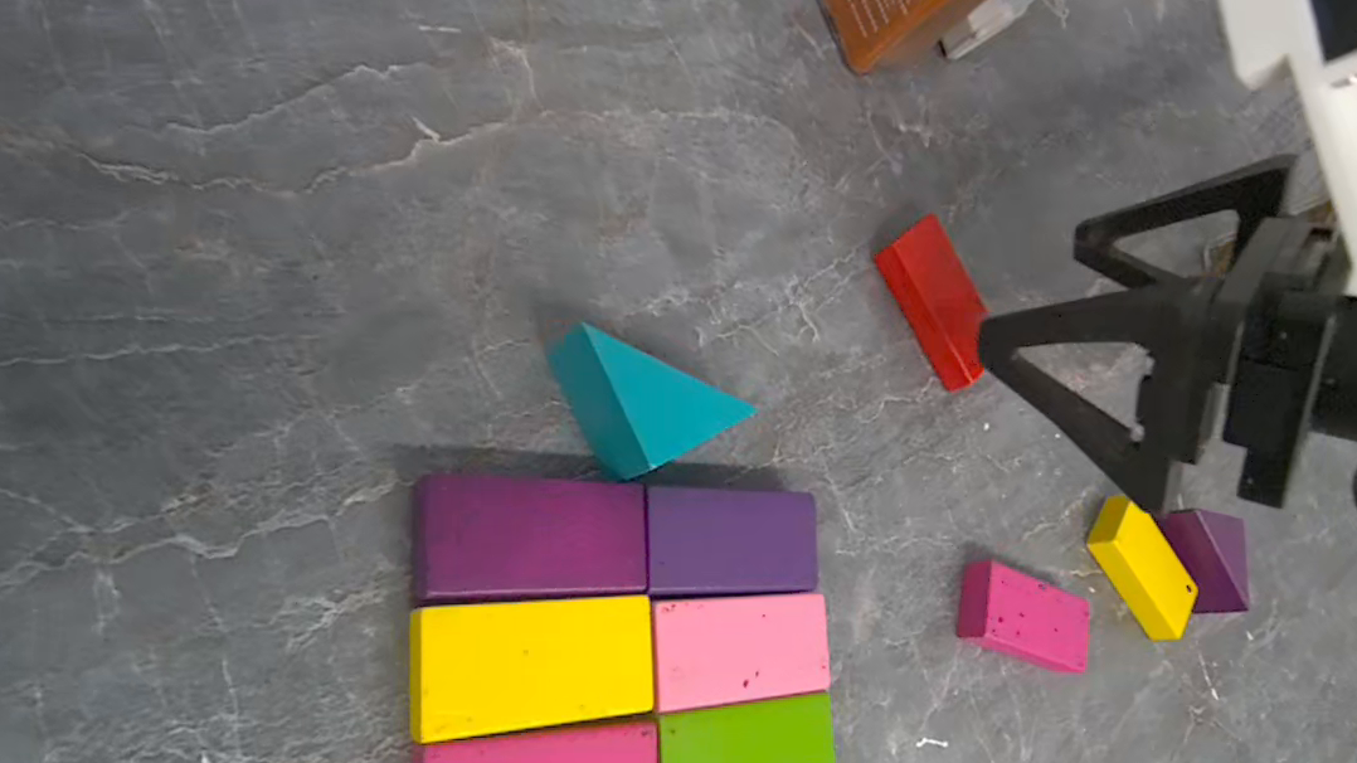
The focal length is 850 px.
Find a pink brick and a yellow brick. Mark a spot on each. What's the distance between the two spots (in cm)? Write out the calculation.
Pink brick: at (1017, 612), depth ~ 32.6 cm
Yellow brick: at (521, 665), depth ~ 21.4 cm
Gap in the image plane ~ 15.5 cm
Depth gap = 32.6 - 21.4 = 11.2 cm
Total distance = sqrt(gap in the image plane**2 + depth gap**2) = sqrt(15.5**2 + 11.2**2) = 19.1 cm
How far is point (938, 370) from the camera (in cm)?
33.8
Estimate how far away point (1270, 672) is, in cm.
45.8
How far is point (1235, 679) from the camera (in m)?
0.437
